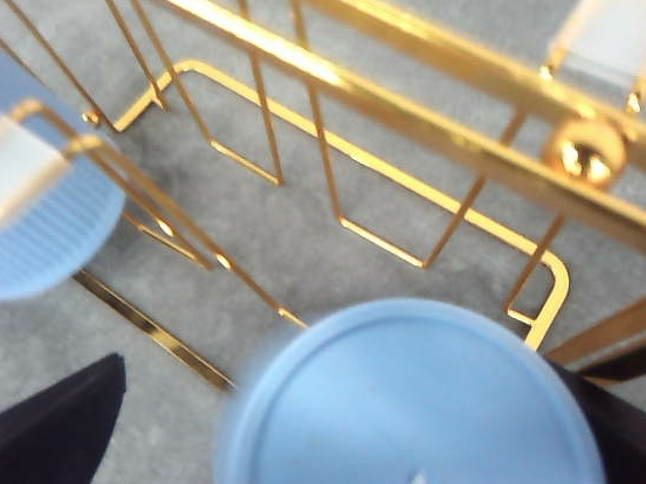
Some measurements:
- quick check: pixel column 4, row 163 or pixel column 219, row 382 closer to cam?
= pixel column 4, row 163
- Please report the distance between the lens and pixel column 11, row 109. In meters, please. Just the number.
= 0.185
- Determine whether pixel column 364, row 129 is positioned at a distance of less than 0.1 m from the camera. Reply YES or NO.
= NO.
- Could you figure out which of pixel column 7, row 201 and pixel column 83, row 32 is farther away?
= pixel column 83, row 32
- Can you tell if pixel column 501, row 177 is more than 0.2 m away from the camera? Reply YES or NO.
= NO.
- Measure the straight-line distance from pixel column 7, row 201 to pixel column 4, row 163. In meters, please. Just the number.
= 0.009
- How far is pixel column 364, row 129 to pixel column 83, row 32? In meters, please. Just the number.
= 0.180
